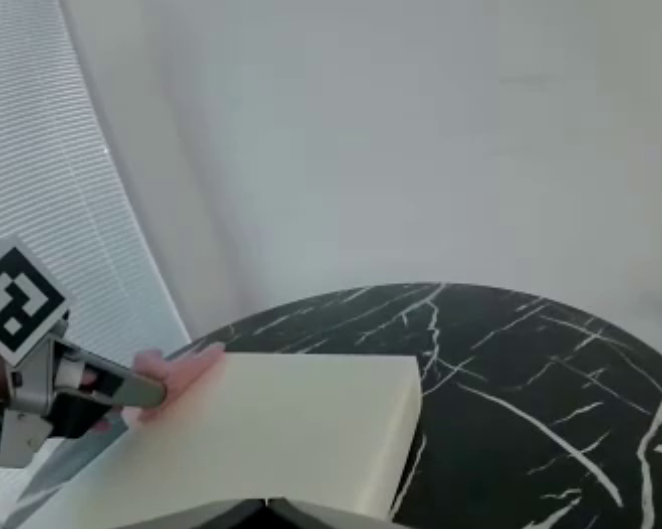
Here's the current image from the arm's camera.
Question: Estimate the camera's range to the cloth at x=194, y=365. (in centimeters) A rough figure will do. Spell it out.
Answer: Twenty-nine centimetres.

Question: Along the viewing direction, how far away is the slab at x=274, y=415 (centimeters)? A rough figure will do. Spell it out.
Answer: Twenty-one centimetres.

Question: Does the point at x=208, y=278 or the point at x=153, y=338 sit farther from the camera?
Answer: The point at x=208, y=278.

Question: At what distance from the camera does the point at x=180, y=155 appear (centimeters)? A rough figure will do. Spell it out.
Answer: One hundred eighteen centimetres.

Question: The point at x=248, y=294 is how far from the camera (centimeters)? A rough figure will do. Spell it out.
Answer: One hundred thirty centimetres.

Question: Length of the straight line joining the slab at x=274, y=415 and the cloth at x=194, y=365 (centimeters)? A rough figure will do. Spell it out.
Answer: Thirteen centimetres.

Question: depth check: the point at x=493, y=248 vs the point at x=176, y=200, which is farther
Answer: The point at x=176, y=200.

Question: How far away from the viewer does the point at x=218, y=157 sit (centimeters)? A rough figure will do. Spell it out.
Answer: One hundred ten centimetres.

